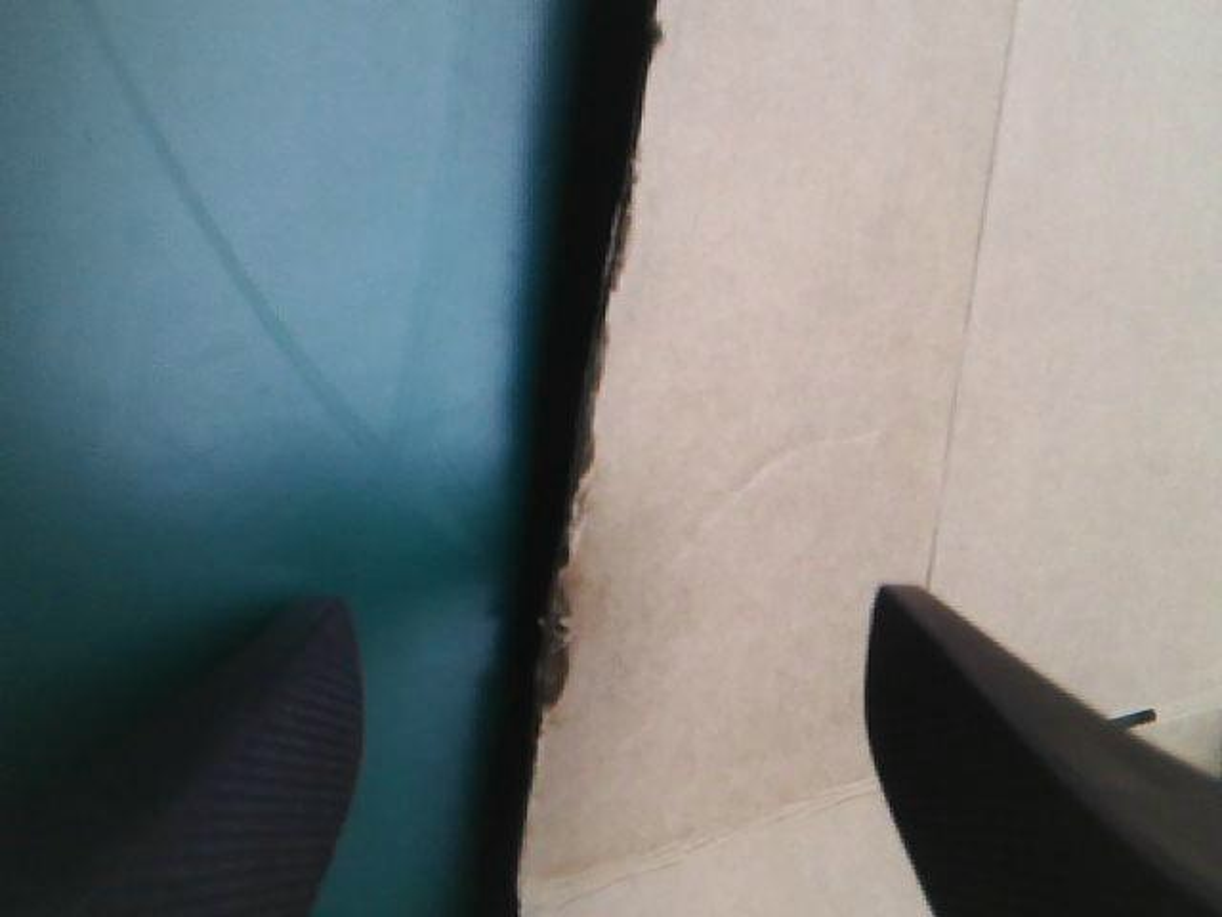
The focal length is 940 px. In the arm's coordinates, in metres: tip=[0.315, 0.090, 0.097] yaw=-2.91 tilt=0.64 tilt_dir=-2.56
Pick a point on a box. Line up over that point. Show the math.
Box: pixel (802, 383)
Spot straight below the gripper: (495, 593)
Error right in the picture ≈ 0.070 m
Error up in the picture ≈ 0.026 m
Picture right, in the arm's axes = (cos(yaw), sin(yaw)) = (cos(-2.91), sin(-2.91)) = (-0.973, -0.230)
Picture up, in the arm's axes = (-sin(yaw), cos(yaw)) = (0.230, -0.973)
Move = error right × picture right + error up × picture up = 0.070 × (-0.973, -0.230) + 0.026 × (0.230, -0.973) = (-0.062, -0.041) m
New position = tip + move = (0.315, 0.090) + (-0.062, -0.041) = (0.253, 0.049) m
Length of the move = √((-0.062)² + (-0.041)²) = 0.074 m
Lined up already (within 0.02 m)? 0.074 ≥ 0.02, so no
